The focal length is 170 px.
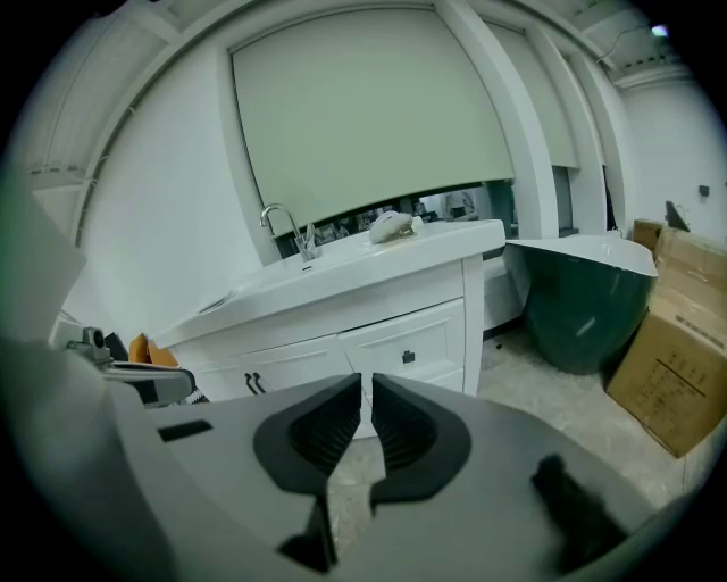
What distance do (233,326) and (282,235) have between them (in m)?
0.76

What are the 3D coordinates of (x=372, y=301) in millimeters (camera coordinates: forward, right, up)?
(343, 13, -24)

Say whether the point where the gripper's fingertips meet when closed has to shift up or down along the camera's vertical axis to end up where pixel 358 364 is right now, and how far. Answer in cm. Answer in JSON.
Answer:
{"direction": "down", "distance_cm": 12.9}

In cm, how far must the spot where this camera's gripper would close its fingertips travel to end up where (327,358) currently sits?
32.2

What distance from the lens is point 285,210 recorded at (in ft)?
2.01

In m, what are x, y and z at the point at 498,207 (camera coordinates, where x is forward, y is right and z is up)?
(1.137, 1.102, 0.687)

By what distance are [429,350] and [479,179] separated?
1.07 m

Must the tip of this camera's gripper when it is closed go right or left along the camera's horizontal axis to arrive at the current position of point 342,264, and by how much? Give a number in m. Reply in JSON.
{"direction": "left", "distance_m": 0.031}

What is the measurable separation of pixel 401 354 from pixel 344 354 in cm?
13.6

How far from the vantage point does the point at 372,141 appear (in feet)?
2.49

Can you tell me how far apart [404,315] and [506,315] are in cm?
96.2

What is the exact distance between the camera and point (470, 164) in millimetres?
791

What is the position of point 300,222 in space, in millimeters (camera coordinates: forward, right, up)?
(907, -371, 387)

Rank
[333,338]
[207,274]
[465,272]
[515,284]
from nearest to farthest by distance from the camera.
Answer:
1. [465,272]
2. [333,338]
3. [515,284]
4. [207,274]

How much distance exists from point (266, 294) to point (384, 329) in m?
0.25

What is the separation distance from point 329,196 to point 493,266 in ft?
3.40

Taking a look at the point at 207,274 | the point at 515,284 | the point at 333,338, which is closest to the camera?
the point at 333,338

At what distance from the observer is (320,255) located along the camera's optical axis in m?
0.73

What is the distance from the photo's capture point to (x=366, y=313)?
352 mm

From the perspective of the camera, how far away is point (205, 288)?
2.607 ft

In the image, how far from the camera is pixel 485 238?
0.867 feet

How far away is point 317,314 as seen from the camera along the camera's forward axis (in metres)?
0.35

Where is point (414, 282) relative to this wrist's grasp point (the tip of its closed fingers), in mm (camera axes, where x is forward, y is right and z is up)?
(223, 102, 68)

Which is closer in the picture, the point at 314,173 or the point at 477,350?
the point at 477,350

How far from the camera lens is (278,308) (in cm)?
30.2

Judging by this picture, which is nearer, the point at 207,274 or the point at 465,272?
the point at 465,272
